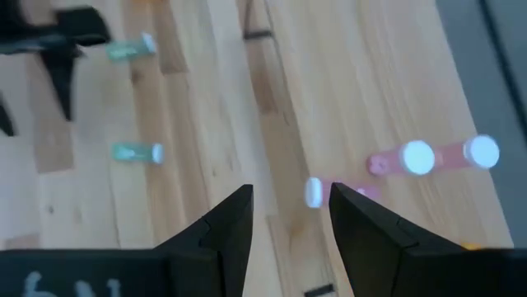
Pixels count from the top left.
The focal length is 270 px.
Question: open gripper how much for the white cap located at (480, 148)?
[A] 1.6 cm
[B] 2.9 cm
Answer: B

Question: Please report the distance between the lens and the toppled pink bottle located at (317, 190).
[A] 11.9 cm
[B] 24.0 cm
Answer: B

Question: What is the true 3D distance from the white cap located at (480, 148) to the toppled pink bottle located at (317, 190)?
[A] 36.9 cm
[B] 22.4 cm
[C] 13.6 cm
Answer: C

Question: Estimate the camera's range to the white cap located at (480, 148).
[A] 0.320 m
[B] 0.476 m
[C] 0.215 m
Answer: C

